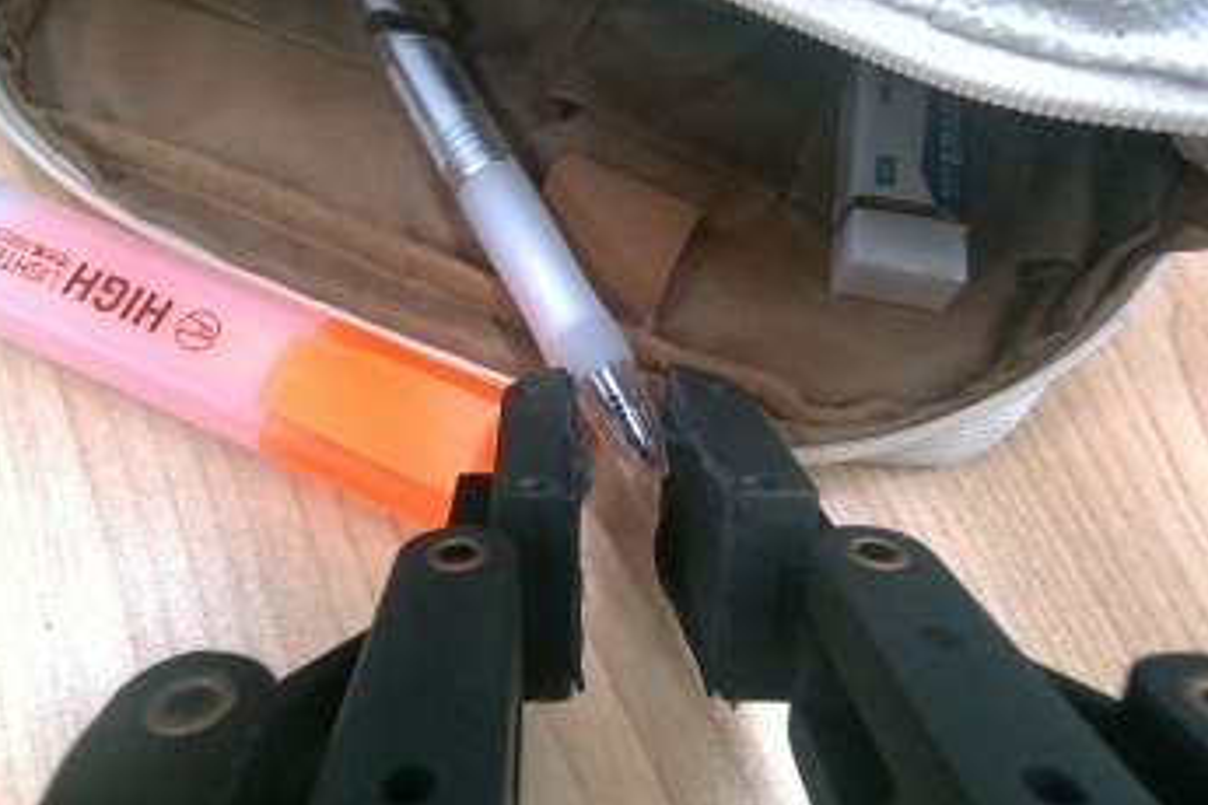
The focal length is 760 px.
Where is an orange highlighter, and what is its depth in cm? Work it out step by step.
Location: (299, 379)
Edges: (163, 408), (219, 268)
Size in the image = √((219 − 163)² + (408 − 268)²) = 151 px
Physical size ≈ 2.5 cm
Depth = focal length × physical size / size in the image = 760 × 2.5 / 151 = 12.6 cm
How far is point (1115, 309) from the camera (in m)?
0.105
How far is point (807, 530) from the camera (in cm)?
7.0
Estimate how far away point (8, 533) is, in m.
0.125
